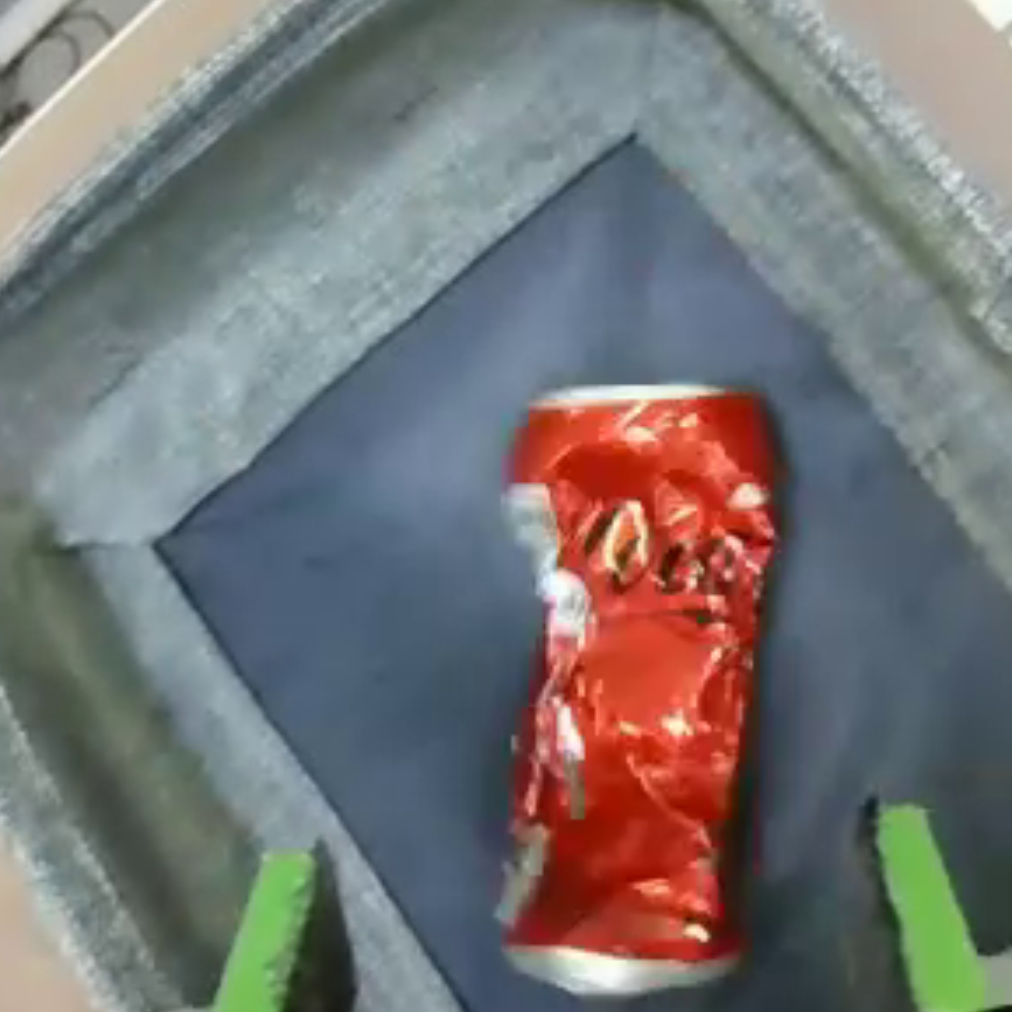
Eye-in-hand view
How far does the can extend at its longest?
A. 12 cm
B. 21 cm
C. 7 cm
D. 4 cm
A
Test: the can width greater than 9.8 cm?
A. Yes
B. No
B
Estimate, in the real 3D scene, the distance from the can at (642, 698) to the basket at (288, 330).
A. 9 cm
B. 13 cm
B
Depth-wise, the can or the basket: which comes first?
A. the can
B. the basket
A
